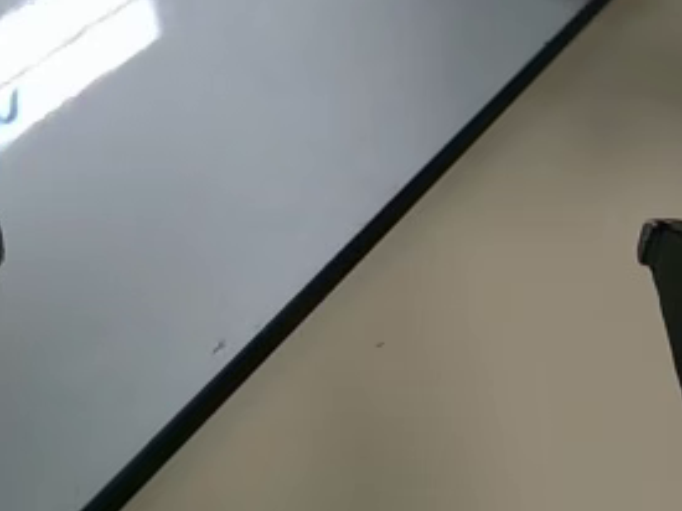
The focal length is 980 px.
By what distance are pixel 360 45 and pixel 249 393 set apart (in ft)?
0.263

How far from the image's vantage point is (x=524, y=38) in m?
0.253

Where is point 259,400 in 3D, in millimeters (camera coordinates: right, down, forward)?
(-17, 29, 197)

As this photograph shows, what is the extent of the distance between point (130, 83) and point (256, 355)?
0.056 metres

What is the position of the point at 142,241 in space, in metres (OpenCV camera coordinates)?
(-0.036, -0.002, 0.174)

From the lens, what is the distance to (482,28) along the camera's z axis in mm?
244

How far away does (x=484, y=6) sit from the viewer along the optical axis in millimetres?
246

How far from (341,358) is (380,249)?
0.112 ft

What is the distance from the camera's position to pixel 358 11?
0.220 metres

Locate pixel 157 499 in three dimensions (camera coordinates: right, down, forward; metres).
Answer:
(-0.033, 0.044, 0.178)

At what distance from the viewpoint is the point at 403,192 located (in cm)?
21.6

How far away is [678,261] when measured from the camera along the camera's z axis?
10.3cm

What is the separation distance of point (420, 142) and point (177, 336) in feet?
0.256

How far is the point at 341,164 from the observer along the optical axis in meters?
0.206

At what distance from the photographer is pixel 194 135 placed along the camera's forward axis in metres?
0.186

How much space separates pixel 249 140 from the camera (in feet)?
0.635

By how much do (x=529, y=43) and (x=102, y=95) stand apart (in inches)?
4.86
